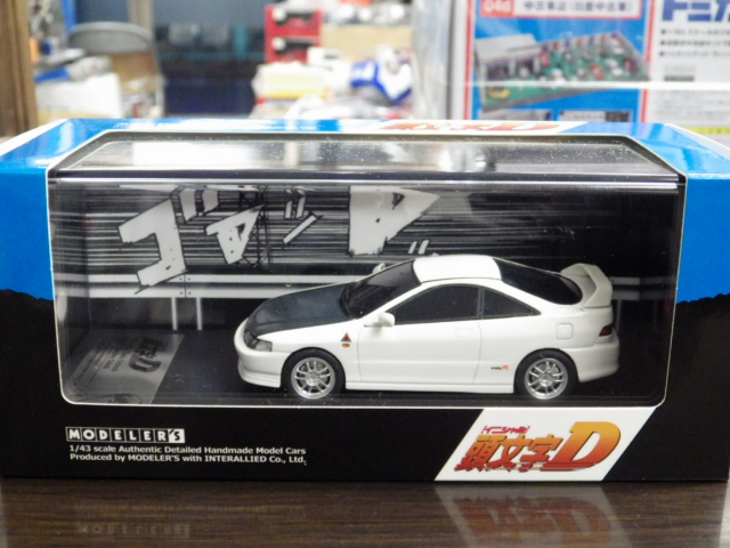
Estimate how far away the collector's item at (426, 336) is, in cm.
28.6
